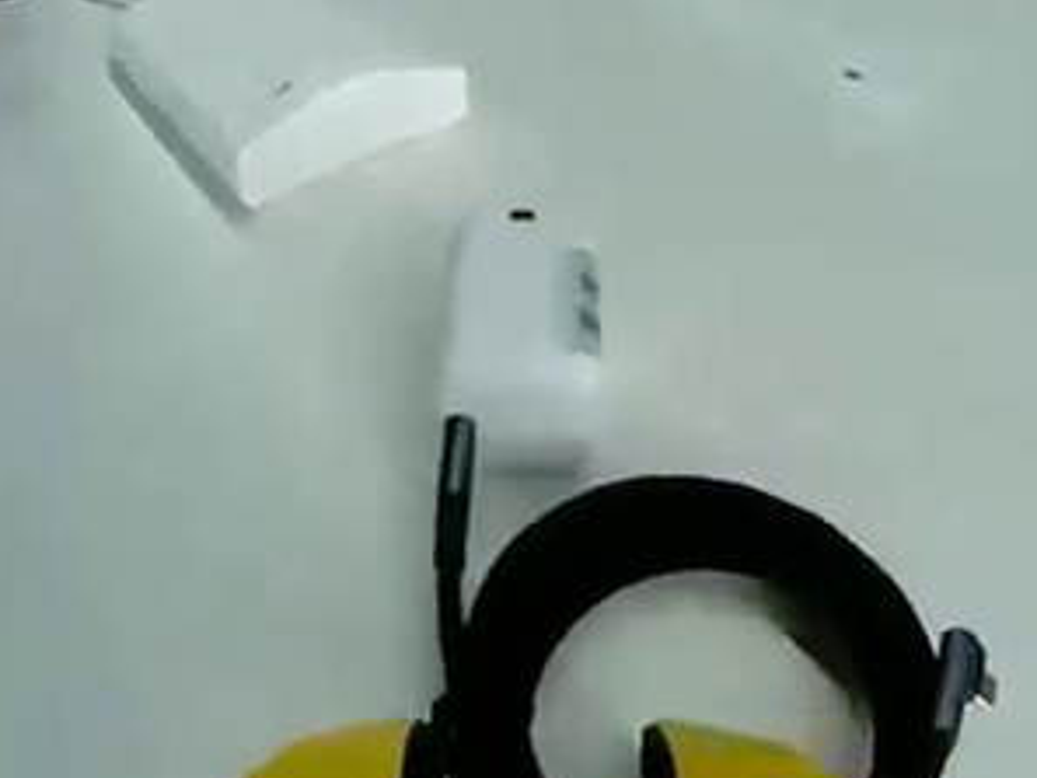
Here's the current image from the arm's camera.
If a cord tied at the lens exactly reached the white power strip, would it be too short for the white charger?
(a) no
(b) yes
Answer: a
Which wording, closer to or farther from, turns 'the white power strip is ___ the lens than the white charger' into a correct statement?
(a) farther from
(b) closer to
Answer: a
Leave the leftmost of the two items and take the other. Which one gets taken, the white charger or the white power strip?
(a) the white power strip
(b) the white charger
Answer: b
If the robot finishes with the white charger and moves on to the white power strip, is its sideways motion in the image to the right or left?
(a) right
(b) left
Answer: b
